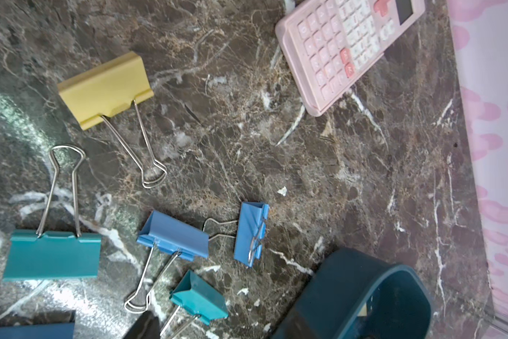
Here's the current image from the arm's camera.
### To extend this photo's scene beyond the mustard yellow binder clip near (111, 88), continuing away from the gripper, should I add canvas on the right or left edge?
left

### If I draw an arrow from the mustard yellow binder clip near (111, 88) to the gripper, does it point left or right?
right

### A graduated filter darkens the photo progressively toward its top edge. Which of the teal binder clip near (45, 254) or the mustard yellow binder clip near (111, 88) gets darkened more?
the mustard yellow binder clip

### If you crop this photo from the bottom edge upward, is the teal binder clip near (45, 254) the last of the two to be cut away, compared with the mustard yellow binder clip near (111, 88)?
no

